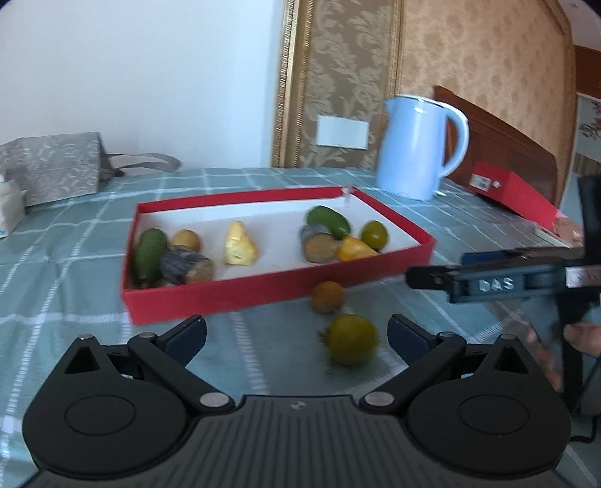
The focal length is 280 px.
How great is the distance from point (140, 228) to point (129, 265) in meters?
0.109

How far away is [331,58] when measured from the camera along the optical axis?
66.9 cm

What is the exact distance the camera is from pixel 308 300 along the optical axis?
239 millimetres

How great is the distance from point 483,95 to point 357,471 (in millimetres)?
1539

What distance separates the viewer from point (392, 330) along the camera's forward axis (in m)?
0.128

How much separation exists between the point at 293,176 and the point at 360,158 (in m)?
0.331

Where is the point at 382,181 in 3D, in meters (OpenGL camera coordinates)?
(0.197, 0.157, -0.618)

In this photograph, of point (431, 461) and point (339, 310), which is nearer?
point (431, 461)

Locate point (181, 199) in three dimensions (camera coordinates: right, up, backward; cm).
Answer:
(-15.0, 6.6, -33.9)

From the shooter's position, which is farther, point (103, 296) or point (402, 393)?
point (103, 296)

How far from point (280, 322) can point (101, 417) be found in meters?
0.173

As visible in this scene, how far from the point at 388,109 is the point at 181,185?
48.5 centimetres

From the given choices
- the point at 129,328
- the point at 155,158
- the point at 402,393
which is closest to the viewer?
the point at 402,393

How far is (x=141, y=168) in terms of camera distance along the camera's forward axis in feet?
1.863

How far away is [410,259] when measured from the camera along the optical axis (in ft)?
0.932

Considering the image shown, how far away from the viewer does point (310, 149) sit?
781 mm

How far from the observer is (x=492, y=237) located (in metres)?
0.437

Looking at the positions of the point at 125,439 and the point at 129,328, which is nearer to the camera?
the point at 125,439

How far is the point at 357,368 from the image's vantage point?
0.175 meters

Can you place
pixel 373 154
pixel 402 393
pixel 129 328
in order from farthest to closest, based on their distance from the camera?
pixel 373 154 > pixel 129 328 > pixel 402 393

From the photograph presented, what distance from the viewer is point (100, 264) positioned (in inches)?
9.66

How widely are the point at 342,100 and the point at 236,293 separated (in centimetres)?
74.1

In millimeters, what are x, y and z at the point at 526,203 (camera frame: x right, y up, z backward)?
(664, 134, -608)
